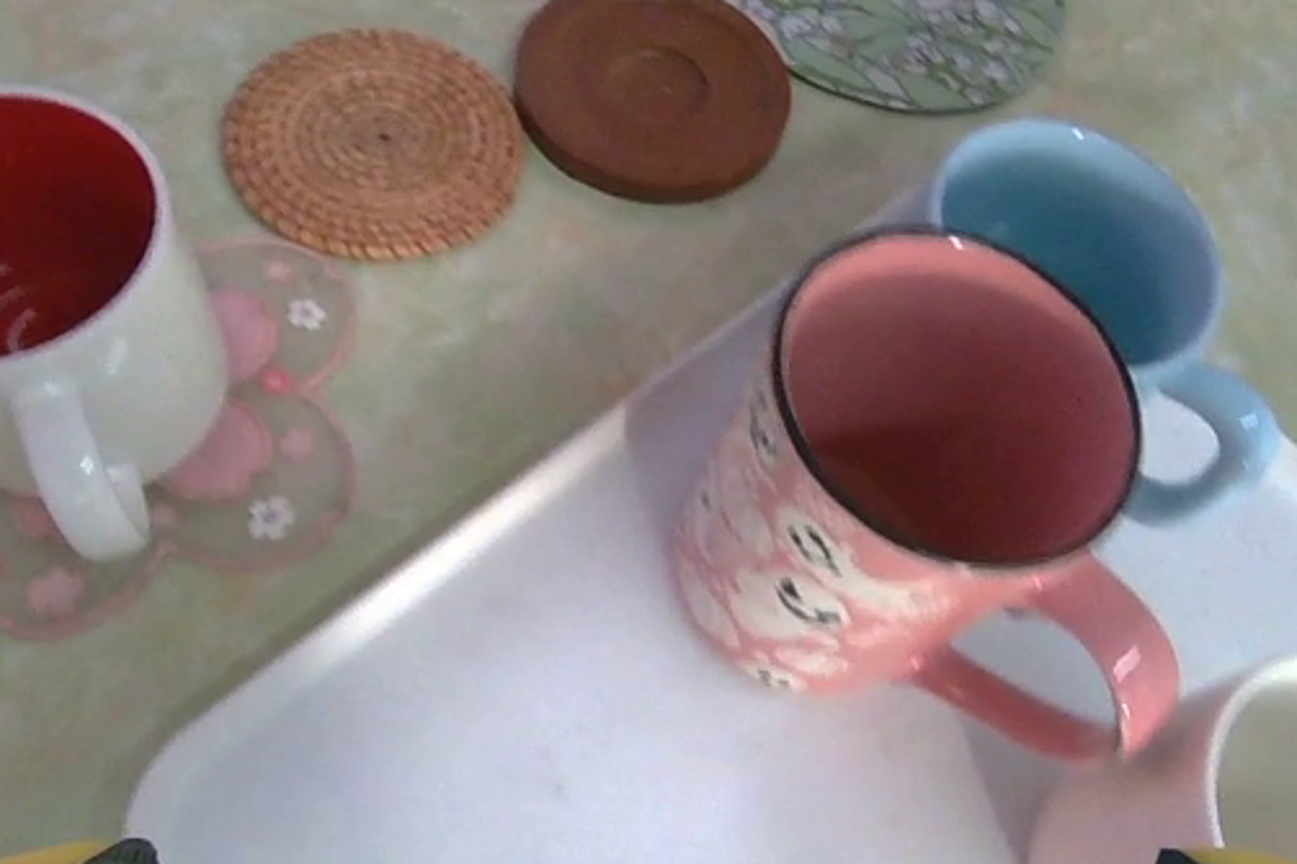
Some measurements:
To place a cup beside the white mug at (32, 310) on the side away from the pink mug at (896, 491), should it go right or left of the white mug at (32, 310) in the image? Left
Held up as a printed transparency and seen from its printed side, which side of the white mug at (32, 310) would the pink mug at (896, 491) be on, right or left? Right
